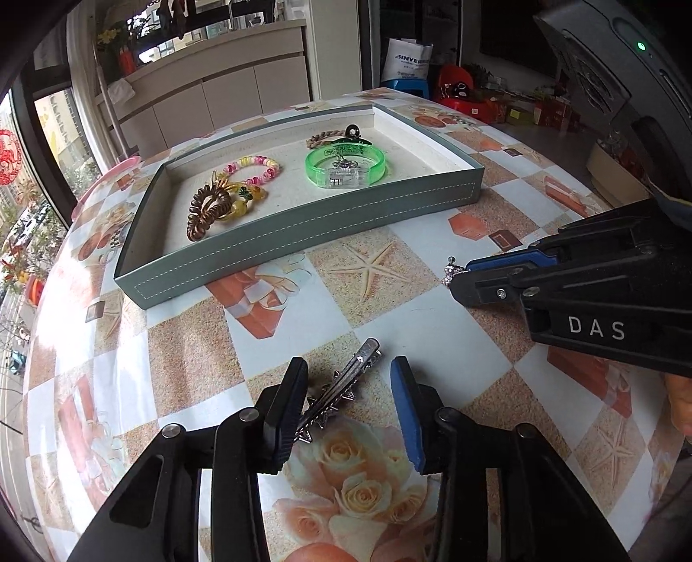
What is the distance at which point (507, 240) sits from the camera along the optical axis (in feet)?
0.584

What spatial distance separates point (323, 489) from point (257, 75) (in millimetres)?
1617

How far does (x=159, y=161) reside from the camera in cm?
34.3

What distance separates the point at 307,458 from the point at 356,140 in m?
0.277

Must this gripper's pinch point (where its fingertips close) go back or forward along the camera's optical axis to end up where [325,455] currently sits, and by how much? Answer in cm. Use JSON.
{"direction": "back", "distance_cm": 2.6}

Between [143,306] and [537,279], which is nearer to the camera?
[537,279]

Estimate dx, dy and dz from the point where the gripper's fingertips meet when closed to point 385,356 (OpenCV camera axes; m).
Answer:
(0.019, -0.004, 0.002)

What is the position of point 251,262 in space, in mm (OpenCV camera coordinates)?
(-65, -22, 168)

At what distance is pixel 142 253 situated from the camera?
16.9 centimetres

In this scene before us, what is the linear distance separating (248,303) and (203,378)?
5.3cm

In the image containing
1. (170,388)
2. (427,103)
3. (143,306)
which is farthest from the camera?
(427,103)

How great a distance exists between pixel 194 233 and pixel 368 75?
156.0 centimetres

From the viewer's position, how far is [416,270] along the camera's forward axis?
0.538 ft

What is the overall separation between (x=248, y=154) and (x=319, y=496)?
0.347 m

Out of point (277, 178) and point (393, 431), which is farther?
point (277, 178)

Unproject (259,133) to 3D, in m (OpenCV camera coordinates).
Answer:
(-0.110, -0.199, 0.272)

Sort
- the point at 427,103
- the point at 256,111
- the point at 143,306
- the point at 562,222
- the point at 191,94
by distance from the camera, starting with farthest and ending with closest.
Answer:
the point at 256,111
the point at 191,94
the point at 427,103
the point at 562,222
the point at 143,306

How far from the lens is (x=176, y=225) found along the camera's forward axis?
0.210 m

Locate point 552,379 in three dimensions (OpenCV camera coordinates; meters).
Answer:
(0.116, 0.048, 0.114)

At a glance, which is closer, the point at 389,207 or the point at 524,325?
the point at 524,325

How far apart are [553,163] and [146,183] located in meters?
0.596

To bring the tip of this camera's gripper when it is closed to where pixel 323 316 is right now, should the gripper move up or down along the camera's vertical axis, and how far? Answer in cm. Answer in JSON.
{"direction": "up", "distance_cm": 2.3}

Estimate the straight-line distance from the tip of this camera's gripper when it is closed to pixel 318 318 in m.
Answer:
0.032

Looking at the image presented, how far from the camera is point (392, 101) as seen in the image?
1.303 ft

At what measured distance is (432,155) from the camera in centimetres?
23.3

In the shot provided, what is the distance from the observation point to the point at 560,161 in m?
1.547

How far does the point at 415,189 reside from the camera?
0.560ft
